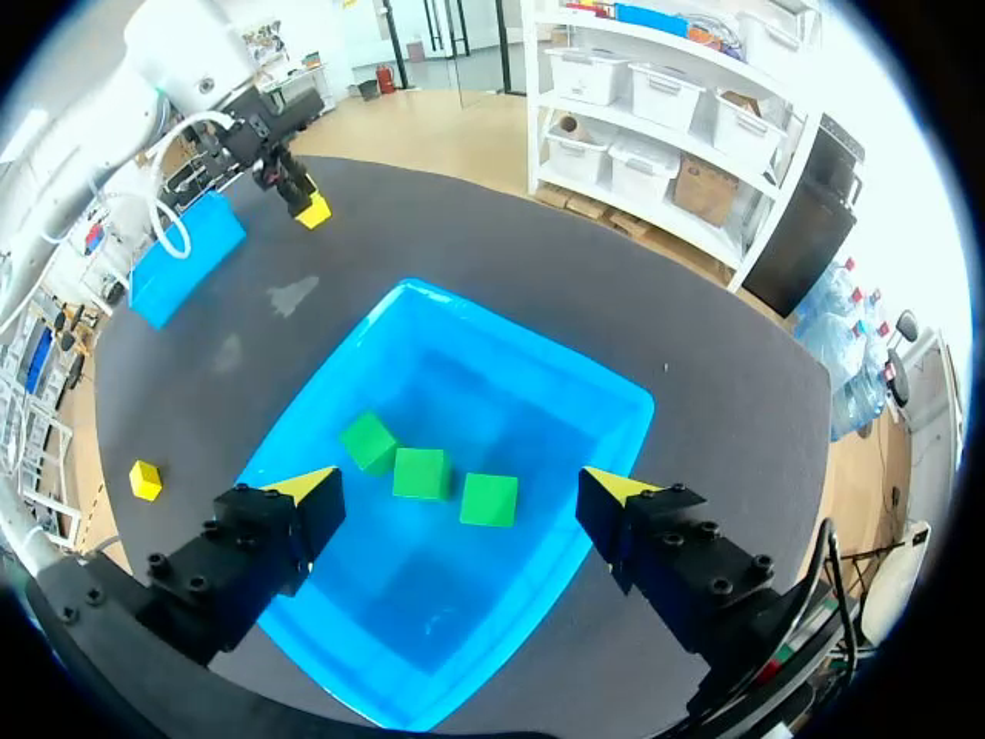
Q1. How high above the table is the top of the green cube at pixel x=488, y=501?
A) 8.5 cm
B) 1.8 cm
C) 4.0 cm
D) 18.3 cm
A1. C)

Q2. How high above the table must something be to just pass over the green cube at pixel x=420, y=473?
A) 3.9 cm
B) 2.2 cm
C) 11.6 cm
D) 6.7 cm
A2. A)

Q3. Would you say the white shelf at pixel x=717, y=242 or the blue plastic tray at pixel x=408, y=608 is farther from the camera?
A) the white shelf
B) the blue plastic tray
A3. A)

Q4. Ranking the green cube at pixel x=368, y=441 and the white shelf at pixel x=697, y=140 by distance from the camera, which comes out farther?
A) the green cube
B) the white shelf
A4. B)

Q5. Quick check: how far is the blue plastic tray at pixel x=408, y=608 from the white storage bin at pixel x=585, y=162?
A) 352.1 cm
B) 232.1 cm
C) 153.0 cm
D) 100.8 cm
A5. C)

